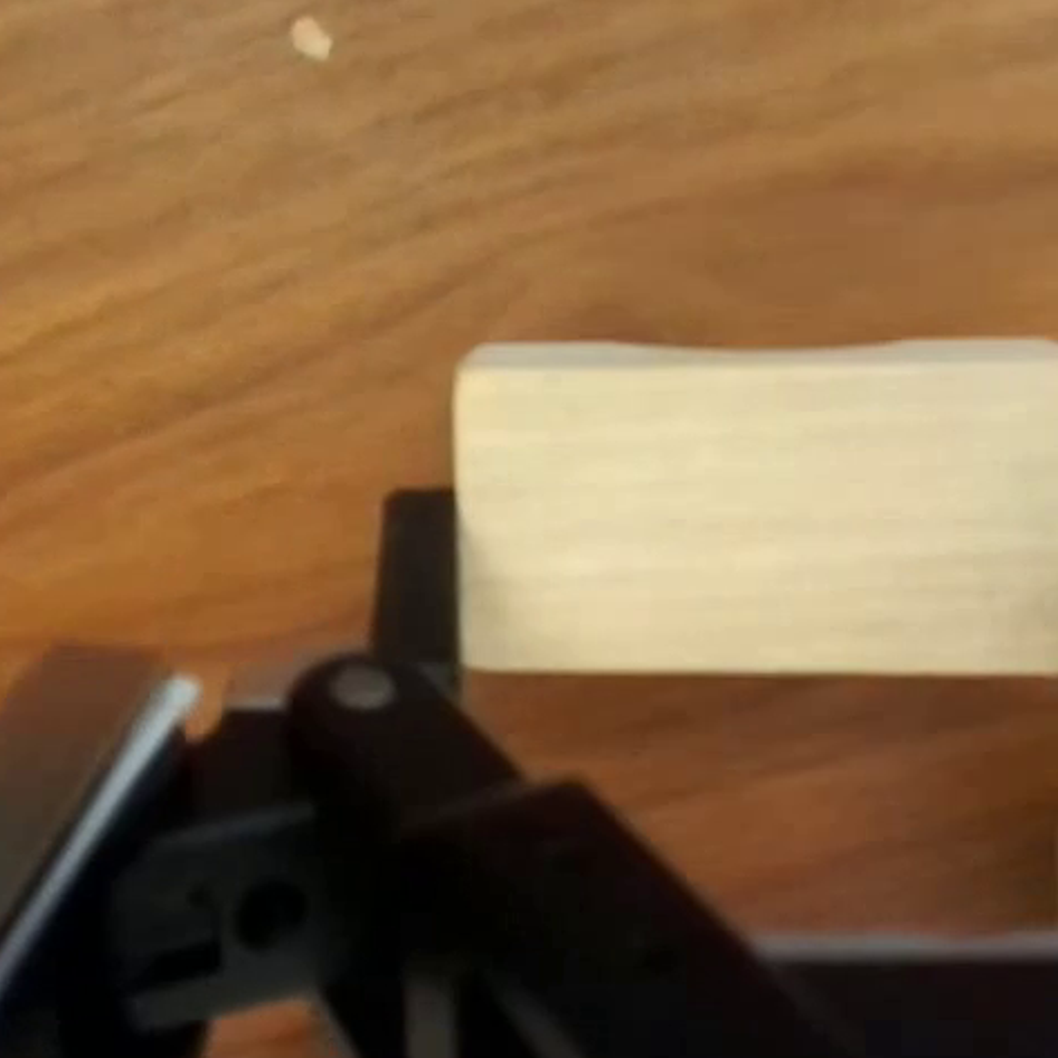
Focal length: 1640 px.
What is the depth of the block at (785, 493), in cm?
15.9
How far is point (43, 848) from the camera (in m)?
0.10
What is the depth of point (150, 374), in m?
0.21
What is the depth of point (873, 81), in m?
0.20
